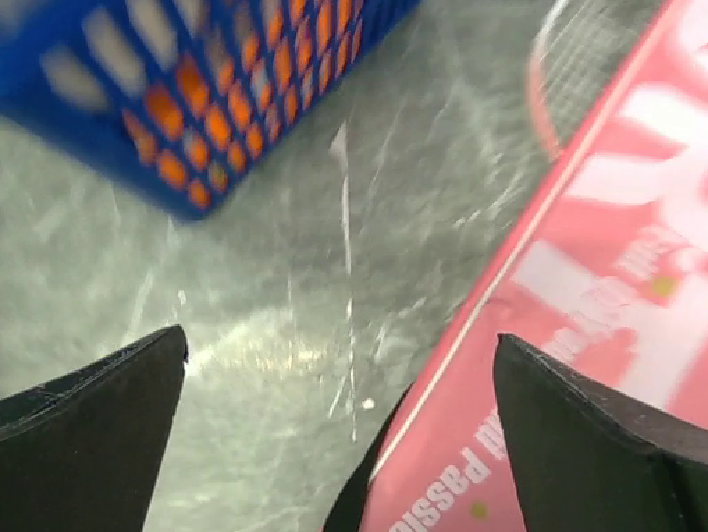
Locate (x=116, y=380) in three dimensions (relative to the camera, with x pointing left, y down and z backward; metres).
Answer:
(0.047, 0.023, -0.107)

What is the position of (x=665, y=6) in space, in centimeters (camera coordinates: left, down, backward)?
(-19.3, -16.0, -33.5)

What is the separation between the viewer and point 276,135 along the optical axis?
1.093ft

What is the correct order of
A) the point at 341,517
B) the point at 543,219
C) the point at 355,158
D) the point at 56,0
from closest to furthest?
the point at 56,0
the point at 341,517
the point at 543,219
the point at 355,158

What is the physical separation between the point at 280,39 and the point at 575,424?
0.717 feet

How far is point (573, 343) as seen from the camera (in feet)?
0.928

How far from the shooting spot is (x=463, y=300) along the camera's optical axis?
0.319 m

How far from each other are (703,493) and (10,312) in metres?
0.366

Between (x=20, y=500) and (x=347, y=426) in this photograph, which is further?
(x=347, y=426)

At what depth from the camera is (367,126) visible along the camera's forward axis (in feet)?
1.147

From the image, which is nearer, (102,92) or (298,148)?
(102,92)

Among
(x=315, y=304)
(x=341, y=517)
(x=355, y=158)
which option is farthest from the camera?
(x=355, y=158)

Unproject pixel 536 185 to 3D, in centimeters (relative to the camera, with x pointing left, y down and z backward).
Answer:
(-11.2, -4.9, -33.4)

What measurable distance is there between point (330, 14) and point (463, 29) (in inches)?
5.14

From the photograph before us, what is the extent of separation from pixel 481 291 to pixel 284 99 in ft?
0.493

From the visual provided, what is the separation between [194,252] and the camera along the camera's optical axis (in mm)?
333

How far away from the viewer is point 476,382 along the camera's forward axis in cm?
27.8

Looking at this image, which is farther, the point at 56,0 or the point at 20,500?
the point at 56,0

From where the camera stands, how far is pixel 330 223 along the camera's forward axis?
1.096 ft

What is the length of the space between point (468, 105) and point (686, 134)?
126mm

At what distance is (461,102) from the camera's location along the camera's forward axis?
0.351 metres

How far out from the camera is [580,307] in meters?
0.287

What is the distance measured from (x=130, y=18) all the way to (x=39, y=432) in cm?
13.2
